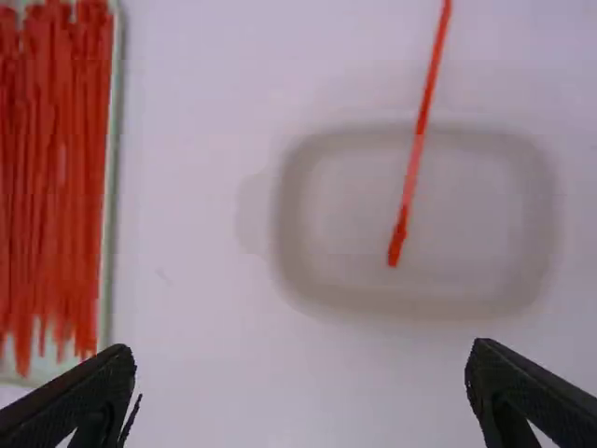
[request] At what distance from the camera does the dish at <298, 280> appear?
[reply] 27.6 centimetres.
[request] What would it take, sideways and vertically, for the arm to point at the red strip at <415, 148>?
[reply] Right by 8.5 centimetres and up by 0.7 centimetres.
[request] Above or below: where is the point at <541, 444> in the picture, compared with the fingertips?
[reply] Below.
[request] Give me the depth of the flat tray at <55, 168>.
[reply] 33.8 centimetres.
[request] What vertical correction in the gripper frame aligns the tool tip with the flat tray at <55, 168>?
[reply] Down by 2.5 centimetres.
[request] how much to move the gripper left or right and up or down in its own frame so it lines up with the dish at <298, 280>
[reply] Left by 0.2 centimetres and down by 8.3 centimetres.
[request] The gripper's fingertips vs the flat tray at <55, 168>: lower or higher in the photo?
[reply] Lower.
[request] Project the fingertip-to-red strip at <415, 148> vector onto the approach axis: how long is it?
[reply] 20.2 centimetres.
